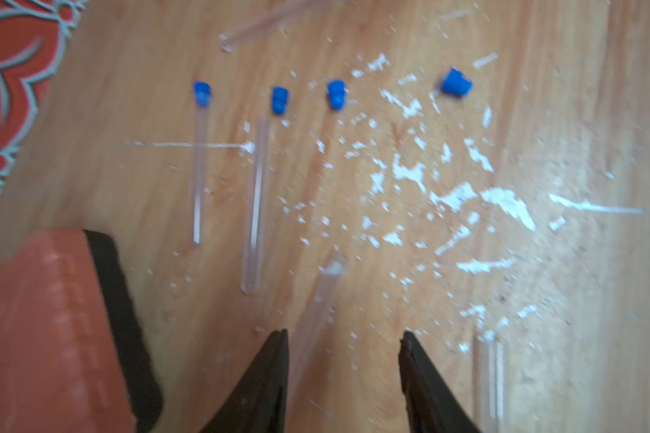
Operator: how far forward must the claw go to be level with the bare test tube at 317,296
Report lengths in cm. No need to be exact. Reply in plain English.
Robot: Still 8 cm.
Operator: Would a move to the left bring the gripper in line with the bare test tube at 317,296?
Robot: Yes.
